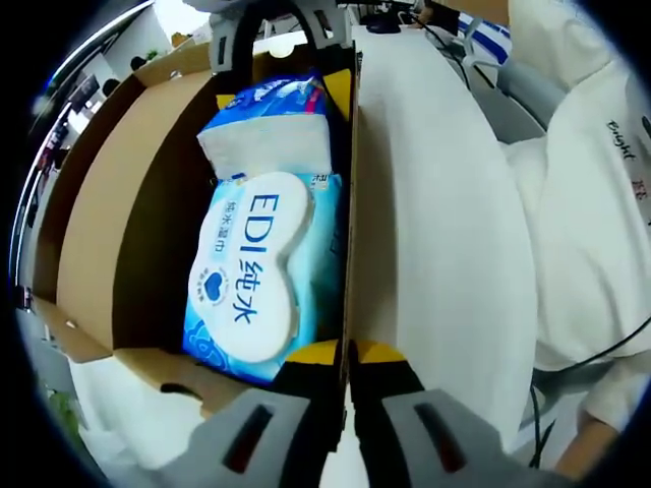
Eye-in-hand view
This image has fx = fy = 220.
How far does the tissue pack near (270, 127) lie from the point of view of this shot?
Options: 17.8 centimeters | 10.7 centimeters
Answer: 10.7 centimeters
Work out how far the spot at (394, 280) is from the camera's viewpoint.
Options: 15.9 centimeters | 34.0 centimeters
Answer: 15.9 centimeters
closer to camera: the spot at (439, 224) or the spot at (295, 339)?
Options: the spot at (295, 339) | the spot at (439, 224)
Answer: the spot at (295, 339)
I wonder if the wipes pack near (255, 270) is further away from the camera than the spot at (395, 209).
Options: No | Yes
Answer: No
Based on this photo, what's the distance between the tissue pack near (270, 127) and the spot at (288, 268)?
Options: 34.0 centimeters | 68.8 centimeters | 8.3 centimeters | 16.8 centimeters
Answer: 8.3 centimeters
